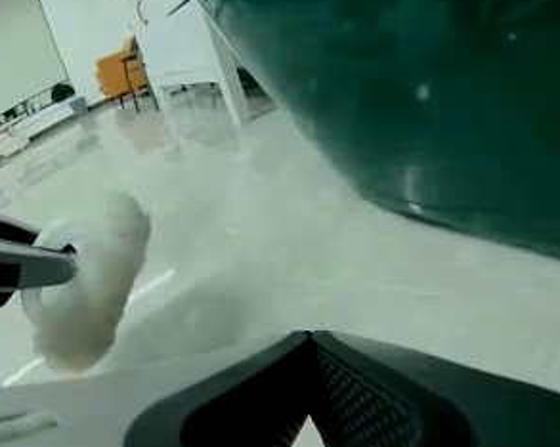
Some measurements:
[request] Distance from camera: which is greater, point (211, 102) or point (547, 161)?
[reply] point (211, 102)
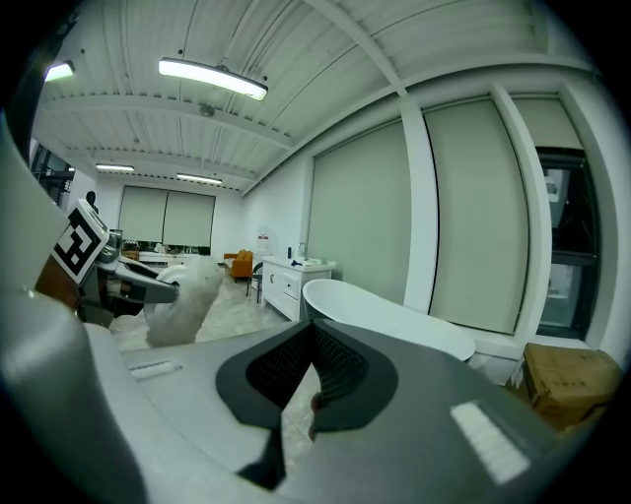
[request] Distance from camera: which is greater, point (430, 329) or point (365, 242)?
[reply] point (365, 242)
